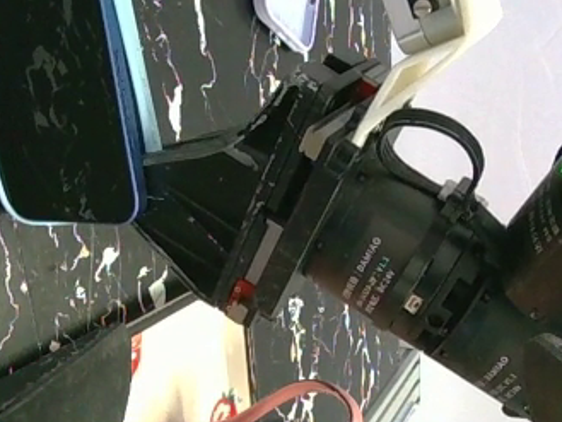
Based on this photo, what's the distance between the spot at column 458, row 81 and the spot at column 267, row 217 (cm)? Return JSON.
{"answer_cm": 59}
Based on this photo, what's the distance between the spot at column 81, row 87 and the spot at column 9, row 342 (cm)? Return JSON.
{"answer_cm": 13}
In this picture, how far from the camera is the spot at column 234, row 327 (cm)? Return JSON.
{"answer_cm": 46}
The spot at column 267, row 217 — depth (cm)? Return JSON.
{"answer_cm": 24}
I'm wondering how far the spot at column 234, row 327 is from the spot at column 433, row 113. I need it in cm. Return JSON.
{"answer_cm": 25}
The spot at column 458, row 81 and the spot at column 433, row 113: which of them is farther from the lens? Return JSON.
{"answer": "spot at column 458, row 81"}
